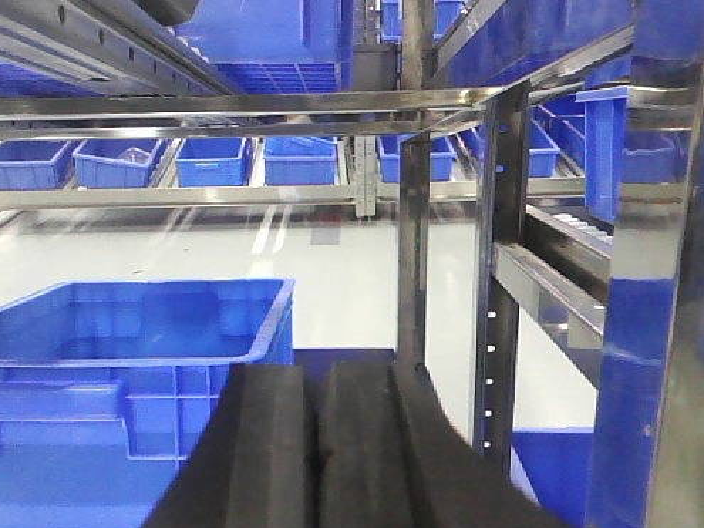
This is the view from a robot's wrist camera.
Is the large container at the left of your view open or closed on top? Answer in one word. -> Open
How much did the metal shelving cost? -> I can't tell the price of the shelving from a photo.
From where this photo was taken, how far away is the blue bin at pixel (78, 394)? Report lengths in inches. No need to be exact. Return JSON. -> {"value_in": 22}
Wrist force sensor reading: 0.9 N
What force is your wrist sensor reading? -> 0.9 N
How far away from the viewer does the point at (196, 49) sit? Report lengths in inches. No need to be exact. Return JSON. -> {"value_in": 22}
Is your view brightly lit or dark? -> The view is brightly lit, with a pale floor and shiny reflections on the metal.
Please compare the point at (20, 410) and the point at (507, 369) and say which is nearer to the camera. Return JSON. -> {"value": "point at (20, 410)"}
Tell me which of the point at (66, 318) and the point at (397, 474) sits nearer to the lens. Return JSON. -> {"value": "point at (397, 474)"}
